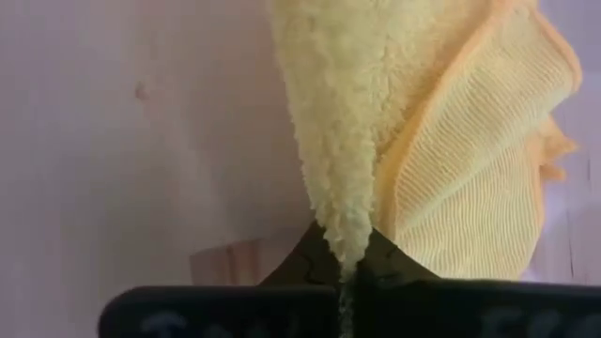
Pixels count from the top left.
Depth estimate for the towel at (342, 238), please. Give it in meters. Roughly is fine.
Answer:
Maybe 0.08 m.
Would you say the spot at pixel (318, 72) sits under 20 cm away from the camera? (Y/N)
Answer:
Y.
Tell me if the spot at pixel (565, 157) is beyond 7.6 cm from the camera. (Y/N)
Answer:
Y.
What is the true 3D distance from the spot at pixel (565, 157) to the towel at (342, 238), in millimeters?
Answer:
158 mm or so.
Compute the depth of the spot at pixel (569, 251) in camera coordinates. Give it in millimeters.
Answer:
It's roughly 170 mm from the lens.
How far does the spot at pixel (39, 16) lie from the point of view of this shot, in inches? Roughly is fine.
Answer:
Its depth is about 3 in.
